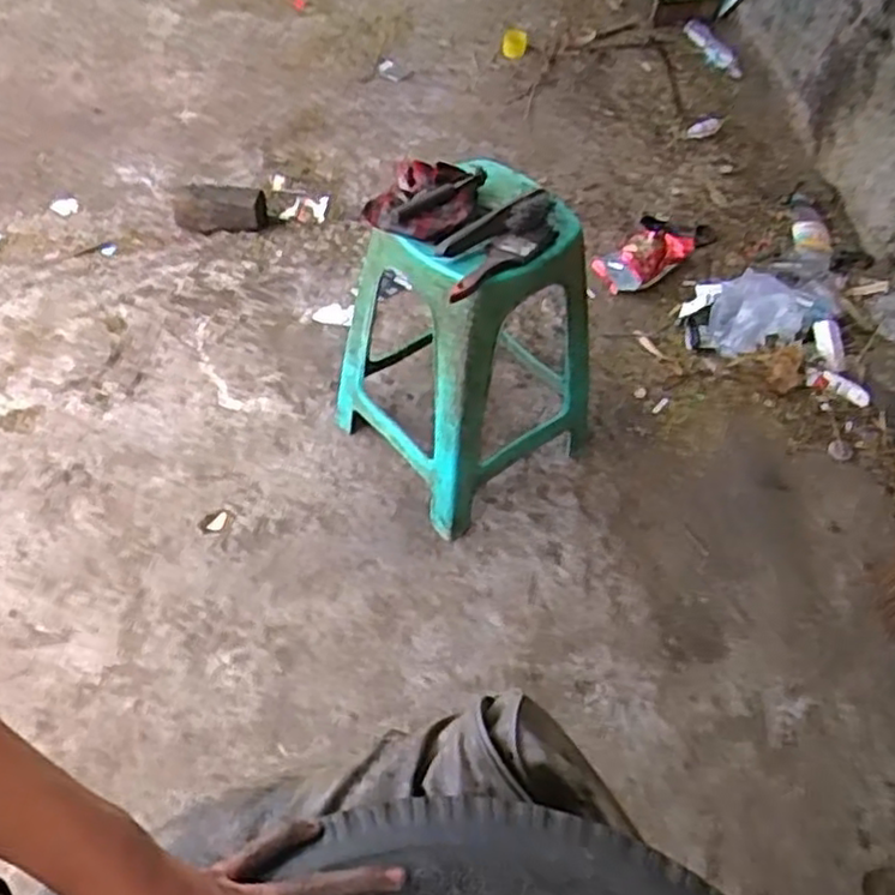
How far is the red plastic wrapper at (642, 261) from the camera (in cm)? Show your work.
Edge pixels: (606, 287), (692, 236)
Physical span ≈ 21.6 cm
Span in the image = √((692 − 606)² + (287 − 236)²) = 100 px
Focal length ≈ 850 px
Depth = focal length × physical span ÷ span in the image = 850 × 21.6 ÷ 100 = 183.6 cm
